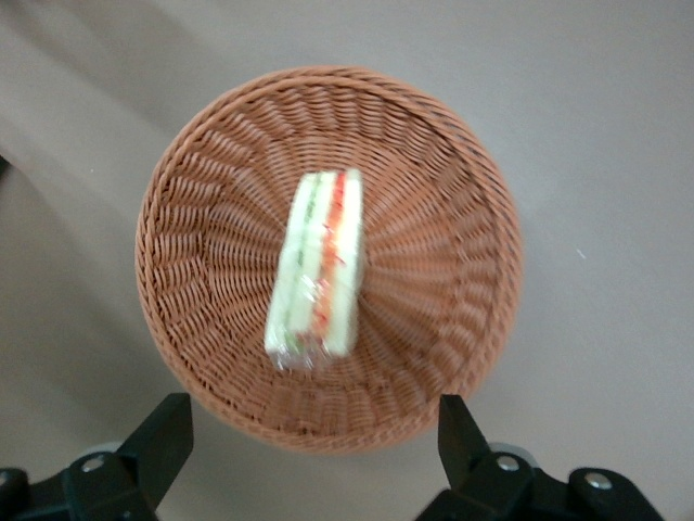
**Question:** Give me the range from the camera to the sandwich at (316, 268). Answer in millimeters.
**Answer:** The sandwich at (316, 268) sits about 274 millimeters away.

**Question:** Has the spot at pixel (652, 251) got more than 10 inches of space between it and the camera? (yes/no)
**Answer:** yes

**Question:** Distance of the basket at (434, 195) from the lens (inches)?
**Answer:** Depth: 13.4 inches.

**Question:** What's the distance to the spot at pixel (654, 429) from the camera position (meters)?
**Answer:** I'd say 0.359 meters.

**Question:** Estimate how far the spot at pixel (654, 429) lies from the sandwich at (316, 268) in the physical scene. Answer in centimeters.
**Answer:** About 32.7 centimeters apart.

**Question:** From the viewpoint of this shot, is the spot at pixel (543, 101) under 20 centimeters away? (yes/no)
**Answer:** no

